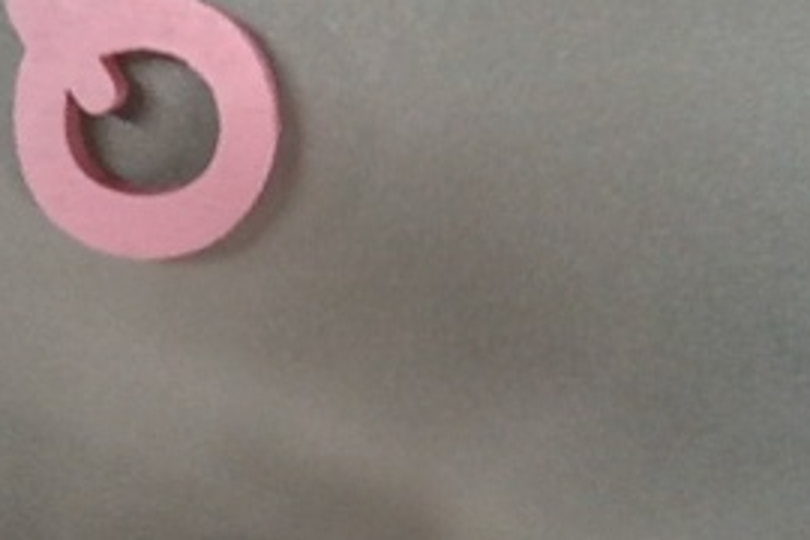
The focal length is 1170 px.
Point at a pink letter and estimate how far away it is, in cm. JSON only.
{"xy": [73, 28], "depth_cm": 13.7}
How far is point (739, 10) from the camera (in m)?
0.136
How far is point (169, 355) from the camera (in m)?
0.154
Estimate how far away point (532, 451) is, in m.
0.152
